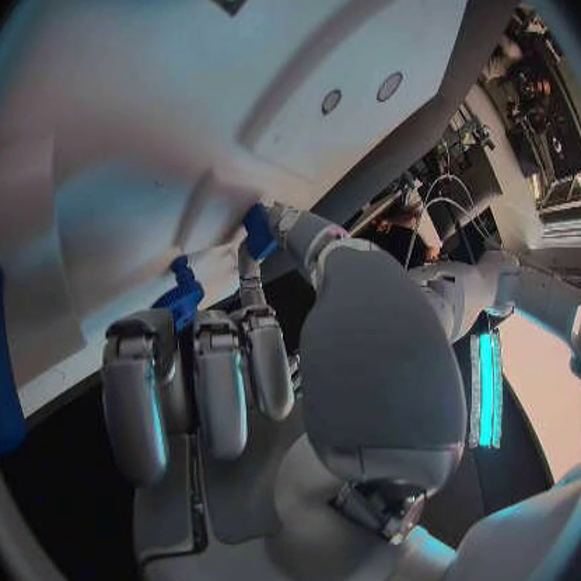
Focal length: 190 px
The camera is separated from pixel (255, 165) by 95 millimeters.
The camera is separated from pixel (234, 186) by 97 millimeters.
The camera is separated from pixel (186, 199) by 82 millimeters.
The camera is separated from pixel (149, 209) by 68 millimeters.
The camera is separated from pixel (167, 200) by 73 millimeters.
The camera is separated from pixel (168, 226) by 87 millimeters.
